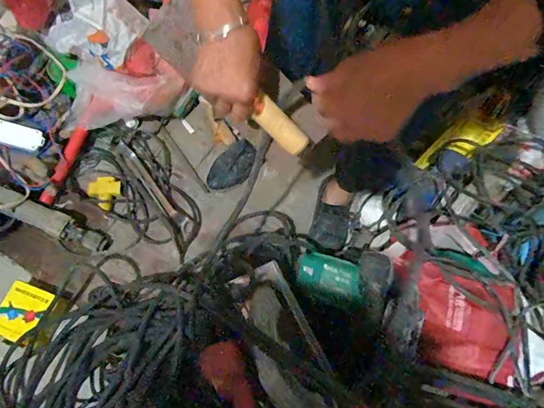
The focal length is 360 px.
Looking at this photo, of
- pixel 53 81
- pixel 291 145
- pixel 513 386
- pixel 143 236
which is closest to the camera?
pixel 291 145

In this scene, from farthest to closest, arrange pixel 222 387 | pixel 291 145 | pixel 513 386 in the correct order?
pixel 222 387, pixel 513 386, pixel 291 145

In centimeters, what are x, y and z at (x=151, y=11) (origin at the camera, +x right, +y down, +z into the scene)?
(-30.9, -49.1, 88.8)

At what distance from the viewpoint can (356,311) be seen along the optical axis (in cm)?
65.7

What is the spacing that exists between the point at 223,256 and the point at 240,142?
290 mm

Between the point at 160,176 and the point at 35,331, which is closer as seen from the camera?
the point at 35,331

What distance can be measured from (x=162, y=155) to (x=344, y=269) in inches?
21.13

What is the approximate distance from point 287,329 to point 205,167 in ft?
1.49

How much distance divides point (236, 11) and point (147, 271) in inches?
24.82

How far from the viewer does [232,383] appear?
0.68 meters

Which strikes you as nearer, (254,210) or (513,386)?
(513,386)

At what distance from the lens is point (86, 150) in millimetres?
882

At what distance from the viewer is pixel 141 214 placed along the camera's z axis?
86.3 centimetres

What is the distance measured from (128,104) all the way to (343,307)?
653 mm

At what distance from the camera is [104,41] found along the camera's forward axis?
0.77 meters

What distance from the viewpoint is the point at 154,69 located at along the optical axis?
851 mm

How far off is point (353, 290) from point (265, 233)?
271mm

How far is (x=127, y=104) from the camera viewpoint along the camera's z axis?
0.82m

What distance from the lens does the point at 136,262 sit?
0.82 meters

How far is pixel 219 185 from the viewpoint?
0.89 meters

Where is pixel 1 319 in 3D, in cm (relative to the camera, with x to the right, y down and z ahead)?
(-56.6, 24.2, 69.9)

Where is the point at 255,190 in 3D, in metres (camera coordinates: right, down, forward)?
(-0.045, -0.035, 0.916)

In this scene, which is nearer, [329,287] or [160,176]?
[329,287]
